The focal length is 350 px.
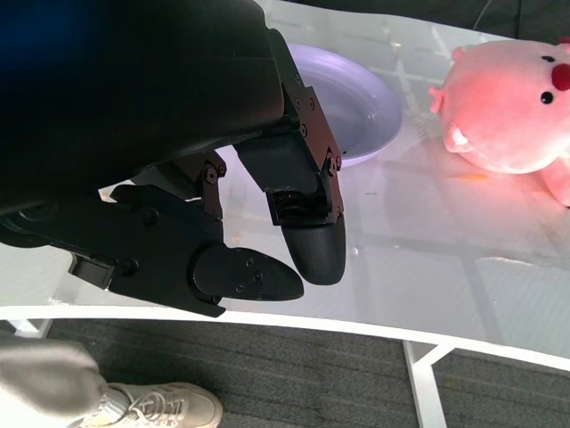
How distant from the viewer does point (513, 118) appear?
0.277 metres

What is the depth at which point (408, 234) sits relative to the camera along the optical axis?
0.890 ft

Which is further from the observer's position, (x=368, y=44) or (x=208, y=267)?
(x=368, y=44)

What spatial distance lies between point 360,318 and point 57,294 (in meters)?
0.174

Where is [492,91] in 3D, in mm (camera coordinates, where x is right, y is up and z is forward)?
(164, 99, 282)

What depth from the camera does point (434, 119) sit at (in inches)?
15.51

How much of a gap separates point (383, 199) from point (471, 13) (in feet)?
2.629

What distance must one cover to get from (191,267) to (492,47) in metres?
0.323

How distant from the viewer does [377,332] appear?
8.61 inches

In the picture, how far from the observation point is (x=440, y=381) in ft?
2.972

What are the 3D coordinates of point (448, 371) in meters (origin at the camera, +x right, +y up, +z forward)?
(0.420, -0.417, 0.928)

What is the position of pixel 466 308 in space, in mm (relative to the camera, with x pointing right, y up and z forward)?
(119, -64, 236)

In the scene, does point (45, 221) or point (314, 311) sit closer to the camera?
point (45, 221)

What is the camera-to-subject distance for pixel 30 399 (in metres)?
0.474

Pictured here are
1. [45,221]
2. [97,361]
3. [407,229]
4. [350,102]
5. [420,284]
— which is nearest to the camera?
[45,221]

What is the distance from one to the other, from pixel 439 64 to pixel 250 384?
0.754 meters

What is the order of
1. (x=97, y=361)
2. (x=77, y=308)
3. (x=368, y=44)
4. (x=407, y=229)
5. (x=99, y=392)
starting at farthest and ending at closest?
(x=97, y=361)
(x=99, y=392)
(x=368, y=44)
(x=407, y=229)
(x=77, y=308)

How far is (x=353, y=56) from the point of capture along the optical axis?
0.456 meters

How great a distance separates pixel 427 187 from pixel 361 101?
0.112m

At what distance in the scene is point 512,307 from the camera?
24.3 centimetres

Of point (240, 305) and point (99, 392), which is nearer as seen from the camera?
point (240, 305)

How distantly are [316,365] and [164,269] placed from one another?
0.869m

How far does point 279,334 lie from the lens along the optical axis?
908 millimetres
